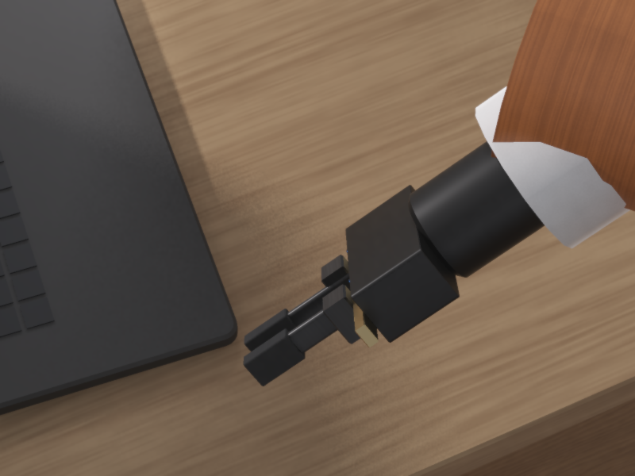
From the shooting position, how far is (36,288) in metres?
1.027

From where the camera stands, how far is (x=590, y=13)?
82.4cm

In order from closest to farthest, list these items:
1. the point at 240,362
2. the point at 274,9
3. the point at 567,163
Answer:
the point at 567,163, the point at 240,362, the point at 274,9

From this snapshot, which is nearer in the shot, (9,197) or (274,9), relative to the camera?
(9,197)

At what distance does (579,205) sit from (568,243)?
0.092 ft

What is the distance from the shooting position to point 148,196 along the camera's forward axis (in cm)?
106.1

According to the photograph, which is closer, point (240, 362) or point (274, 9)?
point (240, 362)

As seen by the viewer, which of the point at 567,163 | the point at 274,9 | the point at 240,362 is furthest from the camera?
the point at 274,9

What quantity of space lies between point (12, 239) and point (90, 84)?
11.8 centimetres

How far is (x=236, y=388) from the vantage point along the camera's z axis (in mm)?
1010

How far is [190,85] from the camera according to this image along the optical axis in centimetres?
111.8

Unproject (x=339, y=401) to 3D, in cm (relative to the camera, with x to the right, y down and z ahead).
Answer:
(1.2, 9.1, 100.7)

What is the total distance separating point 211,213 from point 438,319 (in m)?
0.150

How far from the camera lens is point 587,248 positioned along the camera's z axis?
106.0 cm

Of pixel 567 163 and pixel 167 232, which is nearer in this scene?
pixel 567 163

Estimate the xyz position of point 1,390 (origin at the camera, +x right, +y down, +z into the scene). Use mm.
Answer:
(-174, 84, 994)

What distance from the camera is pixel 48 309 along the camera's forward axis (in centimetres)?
102.0

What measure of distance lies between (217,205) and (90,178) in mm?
77

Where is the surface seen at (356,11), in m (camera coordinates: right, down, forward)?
(0.025, -0.144, 1.149)

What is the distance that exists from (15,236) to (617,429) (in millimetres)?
834

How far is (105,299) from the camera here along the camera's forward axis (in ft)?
3.362

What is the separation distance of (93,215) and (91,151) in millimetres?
45

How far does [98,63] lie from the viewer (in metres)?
1.111
